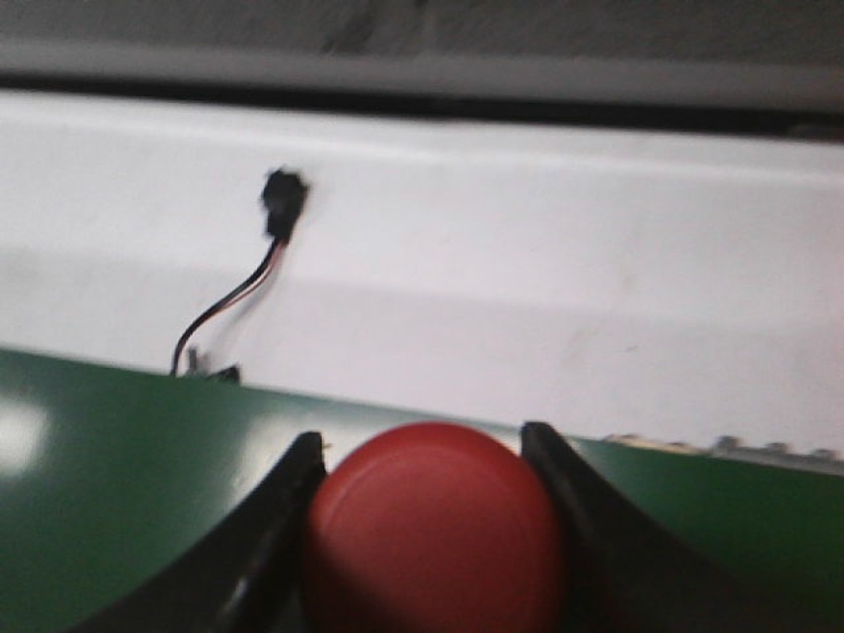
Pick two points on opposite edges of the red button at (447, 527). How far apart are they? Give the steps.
Actual size ≈ 3.3 cm
Edges: (307, 527), (559, 527)
Apparent size = 559 - 307 = 252 px
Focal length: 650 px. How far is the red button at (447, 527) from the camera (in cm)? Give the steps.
Depth = focal length × actual size / apparent size = 650 × 3.3 / 252 = 8.5 cm
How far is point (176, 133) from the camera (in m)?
0.412
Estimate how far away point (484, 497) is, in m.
0.085
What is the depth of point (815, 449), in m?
0.259
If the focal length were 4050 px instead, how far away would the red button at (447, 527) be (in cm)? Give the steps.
Depth = focal length × actual size / apparent size = 4050 × 3.3 / 252 = 53.0 cm
